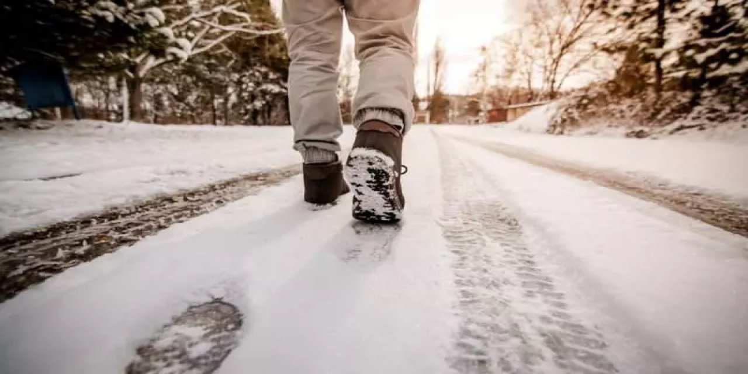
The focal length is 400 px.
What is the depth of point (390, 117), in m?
0.90
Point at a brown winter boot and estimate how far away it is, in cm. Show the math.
Position in the image: (377, 173)
Edges: (376, 120), (378, 221)
Size in pixels = sqrt((378 - 376)**2 + (221 - 120)**2) = 101 px
True size ~ 22.1 cm
Distance from the camera = focal length * true size / size in pixels = 400 * 22.1 / 101 = 87.5 cm
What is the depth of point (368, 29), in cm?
92.6
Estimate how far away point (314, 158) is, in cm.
95.3
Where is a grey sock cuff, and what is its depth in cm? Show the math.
Position in the image: (381, 116)
Edges: (356, 115), (404, 118)
Size in pixels = sqrt((404 - 356)**2 + (118 - 115)**2) = 48 px
True size ~ 11.0 cm
Distance from the camera = focal length * true size / size in pixels = 400 * 11.0 / 48 = 91.7 cm
